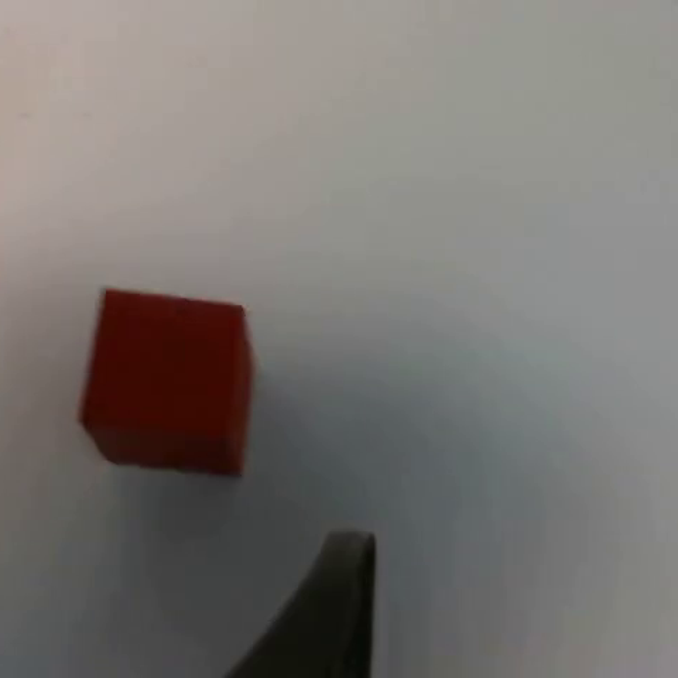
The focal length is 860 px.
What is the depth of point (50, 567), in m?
0.31
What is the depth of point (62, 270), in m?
0.36
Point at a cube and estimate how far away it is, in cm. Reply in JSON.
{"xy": [167, 389], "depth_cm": 29.0}
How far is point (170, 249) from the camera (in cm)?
36.9
